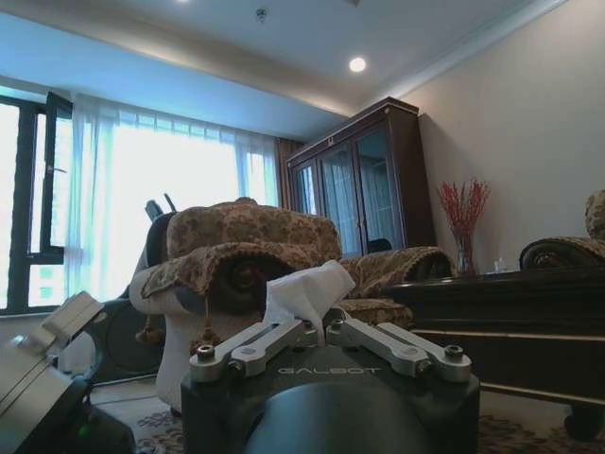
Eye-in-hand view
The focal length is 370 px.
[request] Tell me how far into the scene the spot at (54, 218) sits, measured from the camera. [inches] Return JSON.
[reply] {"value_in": 124.2}
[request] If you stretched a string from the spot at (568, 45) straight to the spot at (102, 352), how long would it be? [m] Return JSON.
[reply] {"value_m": 3.704}
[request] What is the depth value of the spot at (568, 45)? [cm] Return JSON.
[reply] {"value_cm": 247.3}
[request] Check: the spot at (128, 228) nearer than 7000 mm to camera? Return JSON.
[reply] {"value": true}
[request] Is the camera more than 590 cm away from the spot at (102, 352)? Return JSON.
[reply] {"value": false}
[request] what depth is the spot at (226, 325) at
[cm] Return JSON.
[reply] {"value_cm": 110.7}
